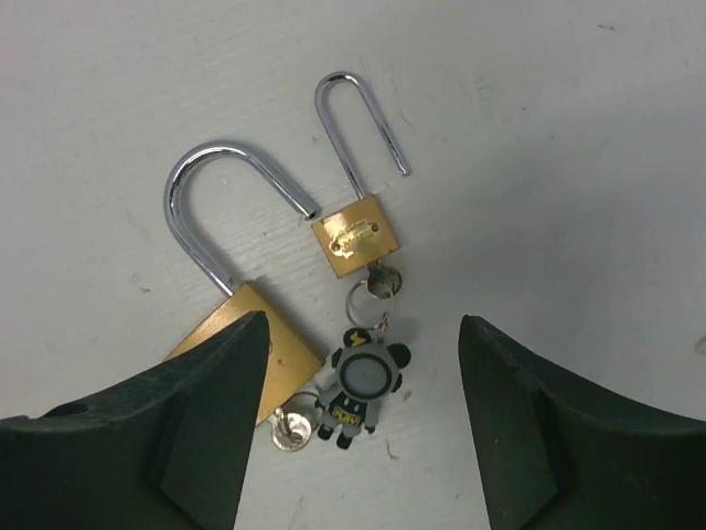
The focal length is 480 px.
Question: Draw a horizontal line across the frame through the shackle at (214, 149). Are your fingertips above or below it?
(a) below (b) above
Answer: (a) below

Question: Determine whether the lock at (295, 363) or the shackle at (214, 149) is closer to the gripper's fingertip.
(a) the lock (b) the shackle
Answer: (a) the lock

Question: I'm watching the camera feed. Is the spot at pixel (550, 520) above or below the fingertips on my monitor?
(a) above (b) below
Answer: (b) below

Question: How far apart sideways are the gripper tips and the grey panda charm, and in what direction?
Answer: 0.001 meters right

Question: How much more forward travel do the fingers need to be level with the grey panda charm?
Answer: 0.014 meters

